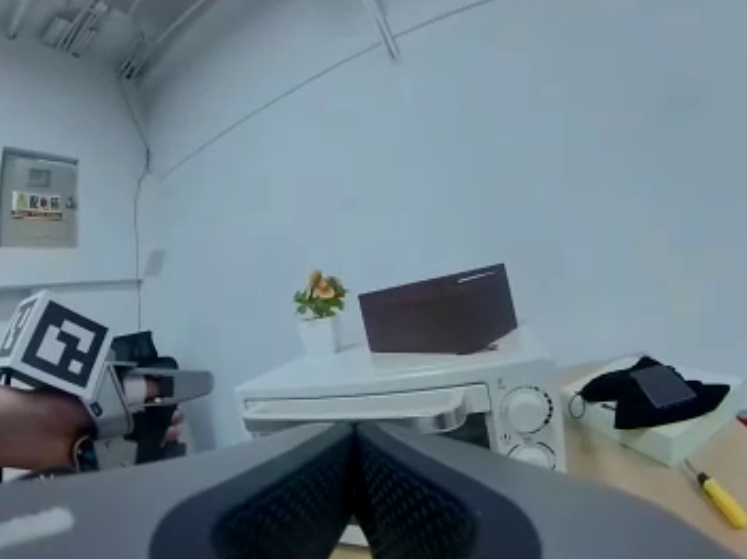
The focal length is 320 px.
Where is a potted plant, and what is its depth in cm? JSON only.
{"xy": [320, 300], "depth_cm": 56.9}
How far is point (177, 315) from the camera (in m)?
1.736
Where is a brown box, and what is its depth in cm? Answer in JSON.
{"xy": [460, 313], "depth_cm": 37.1}
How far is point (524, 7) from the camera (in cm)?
95.6
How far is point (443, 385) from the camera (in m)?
0.331
